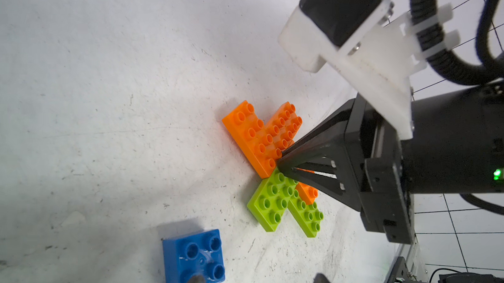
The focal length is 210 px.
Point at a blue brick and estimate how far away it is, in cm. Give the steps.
Pixel: (193, 251)
Edge pixels: (164, 268), (222, 257)
Apparent span = √((222 - 164)² + (268 - 257)²) = 59 px
Actual span ≈ 3.6 cm
Depth = focal length × actual span / apparent span = 210 × 3.6 / 59 = 12.8 cm
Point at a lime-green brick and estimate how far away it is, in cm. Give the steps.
Pixel: (267, 205)
Edge pixels: (258, 221), (286, 177)
Apparent span = √((286 - 258)² + (221 - 177)²) = 52 px
Actual span ≈ 4.8 cm
Depth = focal length × actual span / apparent span = 210 × 4.8 / 52 = 19.4 cm
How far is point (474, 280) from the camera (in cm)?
29.8
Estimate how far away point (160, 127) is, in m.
0.149
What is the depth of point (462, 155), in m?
0.108
